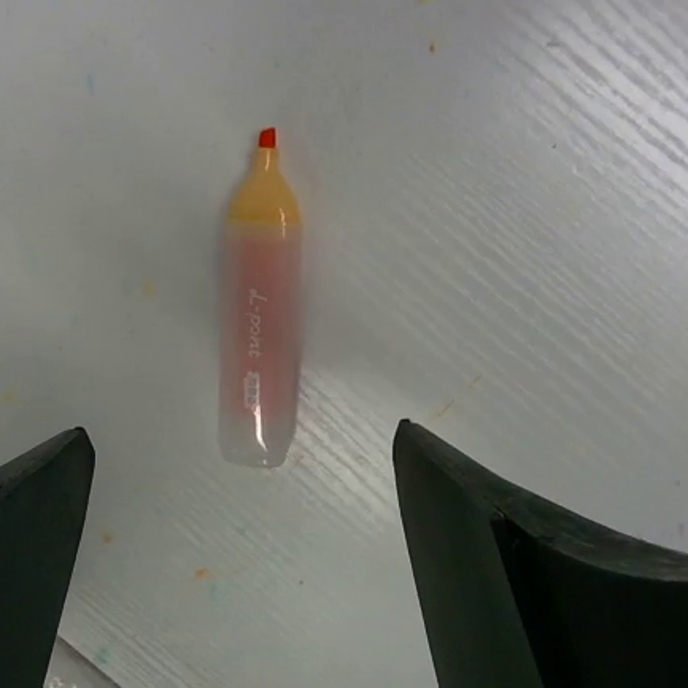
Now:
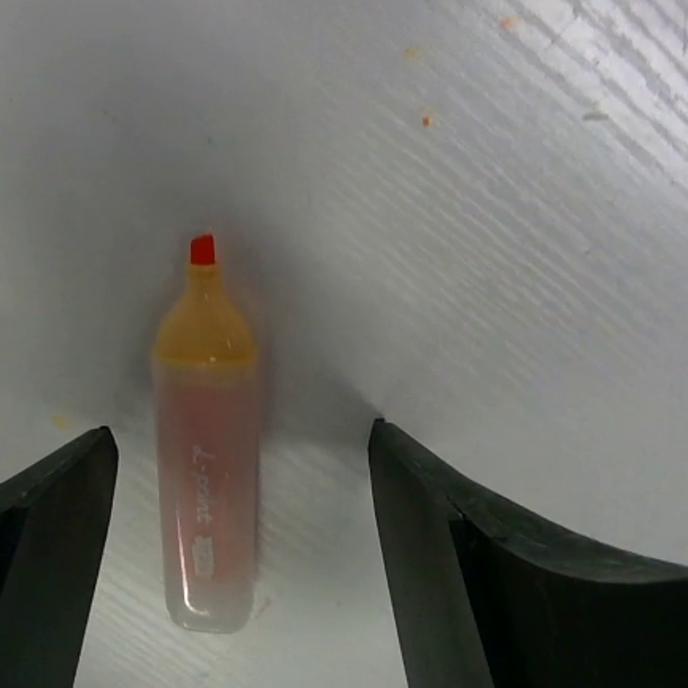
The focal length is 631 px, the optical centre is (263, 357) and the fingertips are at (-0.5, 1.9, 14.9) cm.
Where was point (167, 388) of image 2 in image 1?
[231, 244]
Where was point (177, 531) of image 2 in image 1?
[231, 367]
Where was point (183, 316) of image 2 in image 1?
[248, 184]
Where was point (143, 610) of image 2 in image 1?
[194, 448]
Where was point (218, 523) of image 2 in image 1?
[266, 359]
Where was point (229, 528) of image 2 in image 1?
[274, 363]
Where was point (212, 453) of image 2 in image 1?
[265, 296]
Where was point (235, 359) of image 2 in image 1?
[288, 222]
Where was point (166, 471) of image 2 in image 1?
[226, 316]
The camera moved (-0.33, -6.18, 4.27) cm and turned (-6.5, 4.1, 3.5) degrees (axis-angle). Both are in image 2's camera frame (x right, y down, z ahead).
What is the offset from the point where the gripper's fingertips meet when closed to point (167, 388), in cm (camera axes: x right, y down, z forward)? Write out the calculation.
Match in image 1: (231, 244)
Lens distortion: small
With the camera's turn undone = (231, 244) rotated by (6.5, -4.1, -3.5) degrees = (175, 171)
Disparity in y = 171 - 388 = -217 px
Pixels from centre = 171 - 357 = -186 px
Depth = (focal length · move down - pixels from centre · move ahead) / disparity = (631 · (-6.18) - (-186) · 4.27) / (-217) = (-3899.58 - (-794.22)) / (-217) = -3105.36 / (-217) = 14.3 cm
Right of the camera = (x - centre x) · depth / focal length = (167 - 263) · 14.3 / 631 = -2.2 cm
Down from the camera = (y - centre y) · depth / focal length = (388 - 357) · 14.3 / 631 = 0.7 cm
From the fingertips = (right, down, depth) - fingertips = (-2.2, 0.7, 14.3) - (-0.5, 1.9, 14.9) = (-1.7, -1.2, -0.6) cm
Would the fingertips close on that exact spot? maybe
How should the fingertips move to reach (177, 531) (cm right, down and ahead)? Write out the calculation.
Match in image 1: (231, 367)
Lens distortion: small
With the camera's turn undone = (231, 367) rotated by (6.5, -4.1, -3.5) degrees = (184, 298)
Disparity in y = 298 - 531 = -233 px
Pixels from centre = 298 - 357 = -59 px
Depth = (focal length · move down - pixels from centre · move ahead) / disparity = (631 · (-6.18) - (-59) · 4.27) / (-233) = (-3899.58 - (-251.93)) / (-233) = -3647.65 / (-233) = 15.7 cm
Right of the camera = (x - centre x) · depth / focal length = (177 - 263) · 15.7 / 631 = -2.1 cm
Down from the camera = (y - centre y) · depth / focal length = (531 - 357) · 15.7 / 631 = 4.3 cm
From the fingertips = (right, down, depth) - fingertips = (-2.1, 4.3, 15.7) - (-0.5, 1.9, 14.9) = (-1.6, 2.4, 0.8) cm
Would the fingertips close on that exact spot? no
